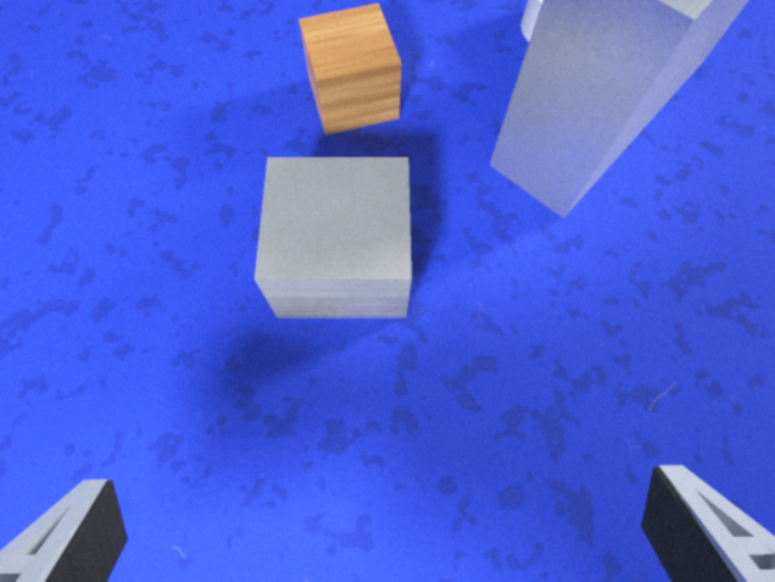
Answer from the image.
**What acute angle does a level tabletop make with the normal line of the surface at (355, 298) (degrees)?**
around 0°

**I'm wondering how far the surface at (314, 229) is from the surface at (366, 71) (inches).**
around 2.7 inches

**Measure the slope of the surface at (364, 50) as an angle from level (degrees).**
around 0°

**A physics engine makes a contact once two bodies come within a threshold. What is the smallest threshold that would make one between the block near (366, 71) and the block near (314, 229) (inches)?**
around 1.4 inches

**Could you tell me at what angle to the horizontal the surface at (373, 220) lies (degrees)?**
around 0°

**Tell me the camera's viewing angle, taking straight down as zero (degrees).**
around 20°

